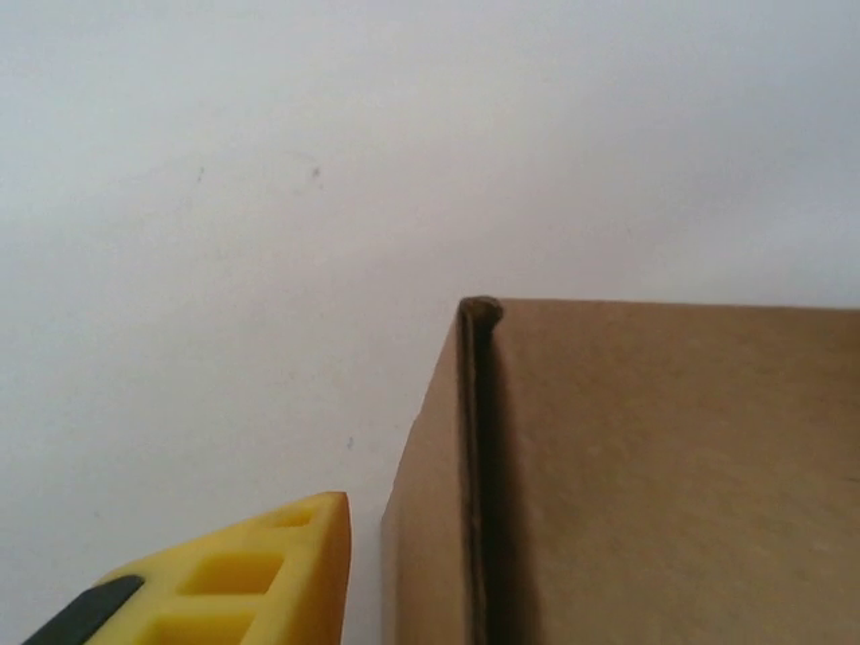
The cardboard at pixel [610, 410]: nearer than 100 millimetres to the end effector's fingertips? yes
